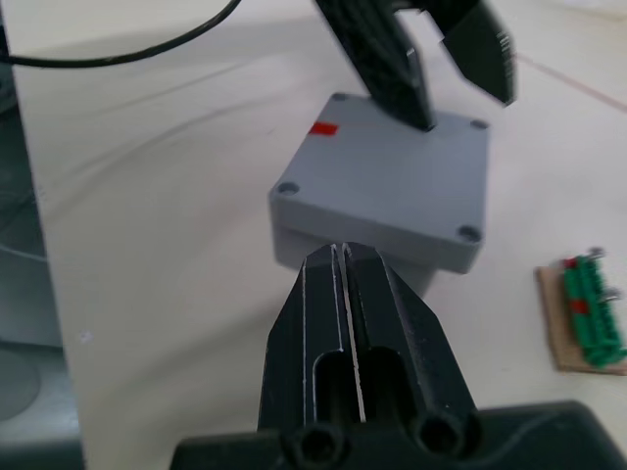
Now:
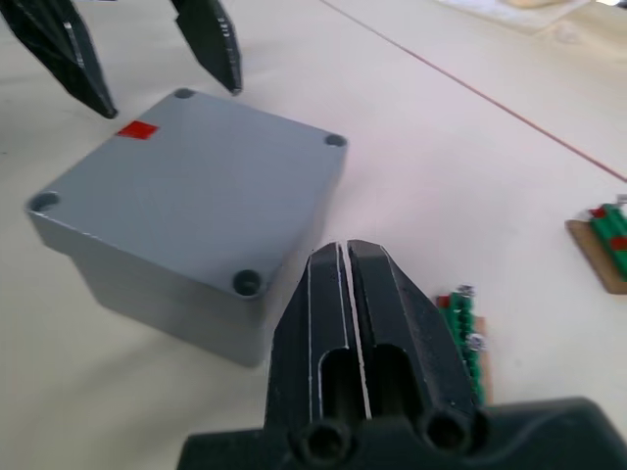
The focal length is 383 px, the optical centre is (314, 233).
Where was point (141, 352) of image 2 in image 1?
hidden
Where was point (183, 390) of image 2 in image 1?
hidden
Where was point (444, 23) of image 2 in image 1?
[522, 24]
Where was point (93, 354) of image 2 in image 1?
hidden
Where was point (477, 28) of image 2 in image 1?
[556, 26]
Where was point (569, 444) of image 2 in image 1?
on the gripper
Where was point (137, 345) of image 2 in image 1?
hidden
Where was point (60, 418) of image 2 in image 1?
hidden
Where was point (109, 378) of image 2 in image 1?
hidden
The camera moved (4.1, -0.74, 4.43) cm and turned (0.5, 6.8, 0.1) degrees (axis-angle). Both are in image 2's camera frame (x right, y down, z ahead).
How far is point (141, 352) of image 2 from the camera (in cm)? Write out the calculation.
Same point in image 1: hidden, so can't triangulate
Estimated depth ≈ 12.0 cm
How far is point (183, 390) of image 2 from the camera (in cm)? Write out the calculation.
Same point in image 1: hidden, so can't triangulate
Estimated depth ≈ 11.4 cm
